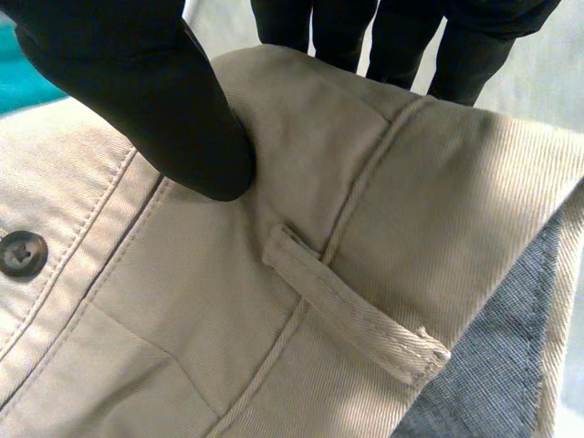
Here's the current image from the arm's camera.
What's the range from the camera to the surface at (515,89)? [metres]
0.538 m
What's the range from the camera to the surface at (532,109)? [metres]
0.529 m
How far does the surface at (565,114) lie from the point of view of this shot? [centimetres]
50.9 cm
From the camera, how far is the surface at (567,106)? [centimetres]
50.7 cm
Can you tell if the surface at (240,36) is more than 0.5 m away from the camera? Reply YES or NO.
YES
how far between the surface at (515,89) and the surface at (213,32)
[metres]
0.617 m
